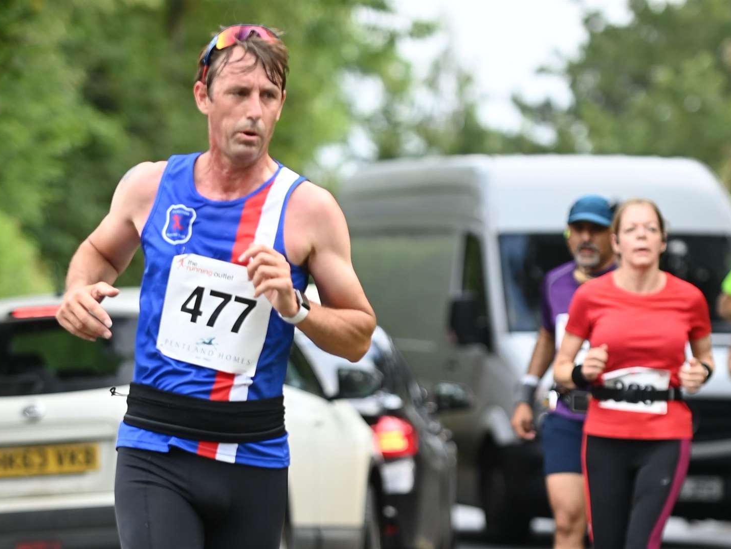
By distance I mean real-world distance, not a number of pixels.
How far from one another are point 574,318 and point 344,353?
4747 mm

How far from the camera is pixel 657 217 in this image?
14147mm

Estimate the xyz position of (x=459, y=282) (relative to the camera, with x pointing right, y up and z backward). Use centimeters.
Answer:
(70, -6, -2773)

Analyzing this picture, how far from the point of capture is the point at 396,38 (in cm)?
6372

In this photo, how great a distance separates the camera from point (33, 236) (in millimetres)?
49473

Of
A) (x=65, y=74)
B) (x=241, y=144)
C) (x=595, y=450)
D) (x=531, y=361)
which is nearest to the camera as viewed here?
(x=241, y=144)

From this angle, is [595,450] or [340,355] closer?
[340,355]

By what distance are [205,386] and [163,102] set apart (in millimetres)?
44493

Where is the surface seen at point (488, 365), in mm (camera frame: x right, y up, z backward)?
(836, -621, -25593)

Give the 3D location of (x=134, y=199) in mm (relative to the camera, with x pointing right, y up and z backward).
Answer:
(-610, 199, -9907)

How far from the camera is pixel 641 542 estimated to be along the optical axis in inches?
537

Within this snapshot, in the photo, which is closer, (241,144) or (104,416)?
(241,144)

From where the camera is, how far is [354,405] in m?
19.6

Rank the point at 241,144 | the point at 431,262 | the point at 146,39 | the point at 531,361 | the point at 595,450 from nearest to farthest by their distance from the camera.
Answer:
the point at 241,144 → the point at 595,450 → the point at 531,361 → the point at 431,262 → the point at 146,39

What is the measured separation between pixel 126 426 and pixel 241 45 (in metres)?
1.04

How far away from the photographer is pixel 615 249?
46.9ft

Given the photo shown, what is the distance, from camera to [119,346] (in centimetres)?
1619

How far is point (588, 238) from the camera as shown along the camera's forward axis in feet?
52.8

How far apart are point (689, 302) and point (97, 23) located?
37.0m

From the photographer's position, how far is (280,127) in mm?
61626

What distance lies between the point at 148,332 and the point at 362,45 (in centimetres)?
5436

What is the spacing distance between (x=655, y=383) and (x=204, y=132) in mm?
42001

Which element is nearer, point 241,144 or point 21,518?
point 241,144
